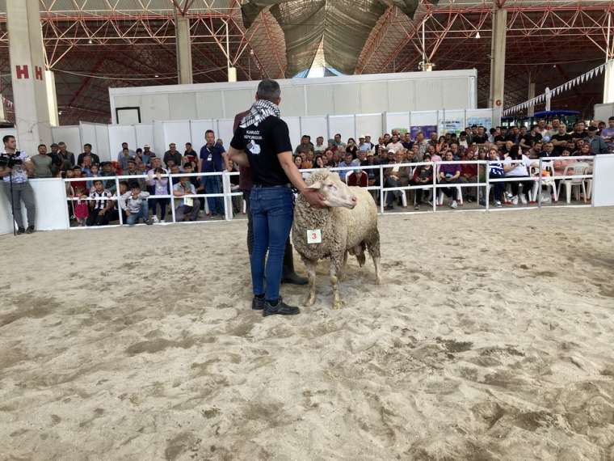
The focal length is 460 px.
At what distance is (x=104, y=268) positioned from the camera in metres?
5.73

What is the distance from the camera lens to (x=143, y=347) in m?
3.34

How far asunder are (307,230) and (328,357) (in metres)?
1.25

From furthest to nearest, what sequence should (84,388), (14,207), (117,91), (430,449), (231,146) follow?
(117,91)
(14,207)
(231,146)
(84,388)
(430,449)

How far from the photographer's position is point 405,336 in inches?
132

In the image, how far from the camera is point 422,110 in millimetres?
15148

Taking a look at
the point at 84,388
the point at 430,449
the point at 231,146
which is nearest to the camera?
the point at 430,449

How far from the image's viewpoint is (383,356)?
3059mm

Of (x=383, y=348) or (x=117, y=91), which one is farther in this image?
(x=117, y=91)

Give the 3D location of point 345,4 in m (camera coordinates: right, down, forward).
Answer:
(1.42, -8.34, 17.03)

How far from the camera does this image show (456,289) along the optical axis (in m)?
4.38

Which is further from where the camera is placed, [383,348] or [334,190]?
[334,190]

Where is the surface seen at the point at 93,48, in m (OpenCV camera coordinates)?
(-12.25, -10.44, 26.42)

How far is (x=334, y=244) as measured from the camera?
13.3ft

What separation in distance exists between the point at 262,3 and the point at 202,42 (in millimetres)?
12182

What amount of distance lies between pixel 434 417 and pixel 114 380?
6.25 feet

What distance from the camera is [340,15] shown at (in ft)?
61.5

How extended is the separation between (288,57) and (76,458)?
85.2 feet

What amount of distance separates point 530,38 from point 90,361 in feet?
98.9

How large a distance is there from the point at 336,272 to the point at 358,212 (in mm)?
686

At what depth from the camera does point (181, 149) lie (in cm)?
1383

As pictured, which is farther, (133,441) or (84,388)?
(84,388)

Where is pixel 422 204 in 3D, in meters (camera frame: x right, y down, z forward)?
(2.67, -0.60, 10.61)
